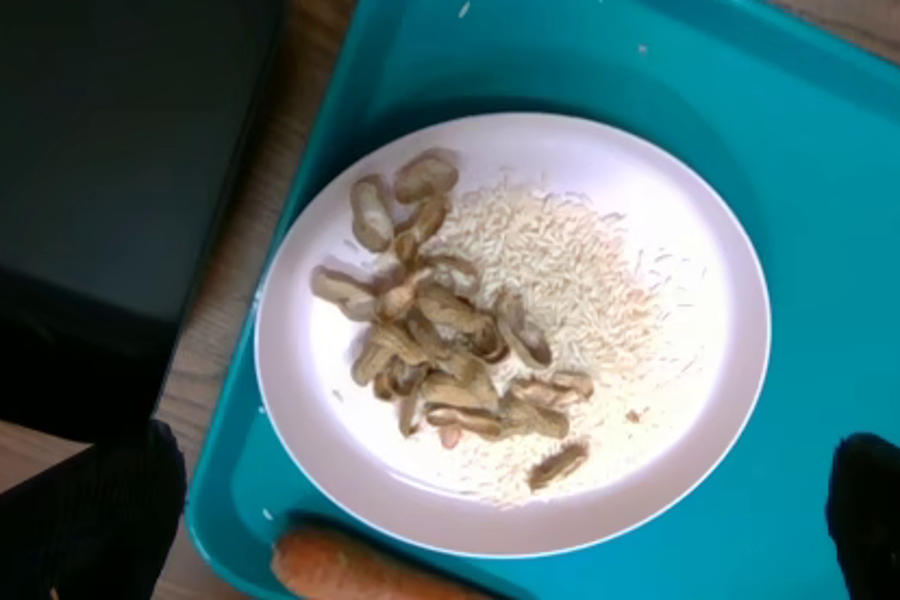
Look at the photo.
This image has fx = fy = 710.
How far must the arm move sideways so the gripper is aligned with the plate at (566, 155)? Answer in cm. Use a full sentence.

The lateral shift required before the jaws line up with the plate at (566, 155) is 2.0 cm right.

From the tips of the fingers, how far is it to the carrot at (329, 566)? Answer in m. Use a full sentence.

Measured at the fingertips, my distance to the carrot at (329, 566) is 0.240 m.

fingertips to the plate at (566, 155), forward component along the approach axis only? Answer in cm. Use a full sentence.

The approach depth from the fingertips to the plate at (566, 155) is about 15.8 cm.

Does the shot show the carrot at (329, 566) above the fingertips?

No.

